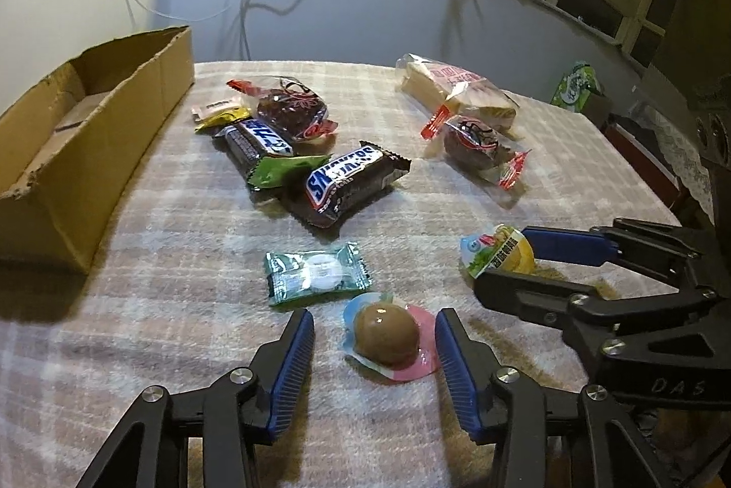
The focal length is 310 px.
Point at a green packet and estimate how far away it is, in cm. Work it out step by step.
Location: (339, 267)
Opposite edges: (267, 279), (365, 265)
Size in pixels = √((365 - 267)² + (279 - 265)²) = 99 px
Actual size ≈ 4.6 cm
Distance from the camera = focal length · actual size / size in pixels = 310 · 4.6 / 99 = 14.4 cm
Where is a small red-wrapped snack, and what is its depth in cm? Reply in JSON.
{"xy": [283, 103], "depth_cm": 18.9}
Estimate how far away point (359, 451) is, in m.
0.095
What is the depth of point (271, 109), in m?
0.191
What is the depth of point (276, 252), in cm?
14.3
